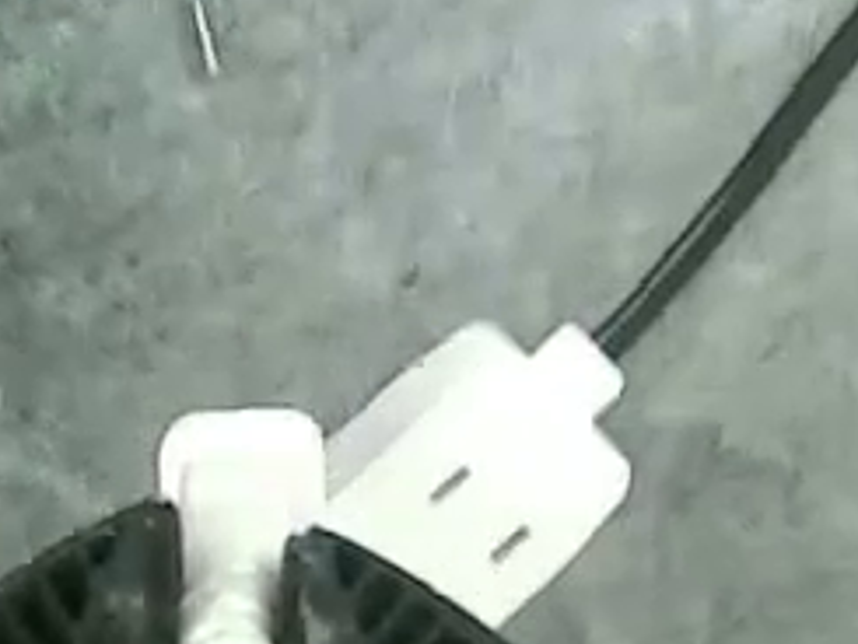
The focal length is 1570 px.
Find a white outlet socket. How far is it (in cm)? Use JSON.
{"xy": [488, 481], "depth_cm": 20.7}
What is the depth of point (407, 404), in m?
0.21
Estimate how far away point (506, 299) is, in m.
0.22
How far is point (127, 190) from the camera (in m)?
0.21
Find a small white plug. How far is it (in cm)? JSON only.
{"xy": [236, 470], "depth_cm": 14.8}
